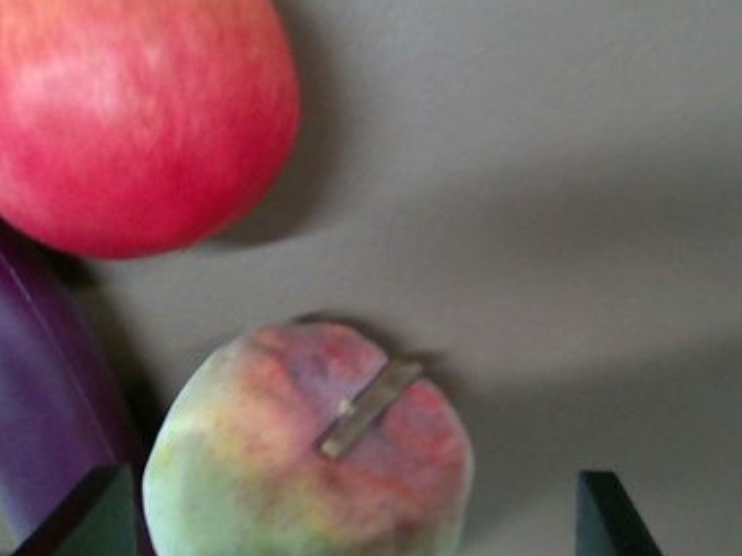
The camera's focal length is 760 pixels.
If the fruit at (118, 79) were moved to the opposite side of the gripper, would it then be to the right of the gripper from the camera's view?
yes
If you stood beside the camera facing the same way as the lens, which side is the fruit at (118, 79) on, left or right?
left
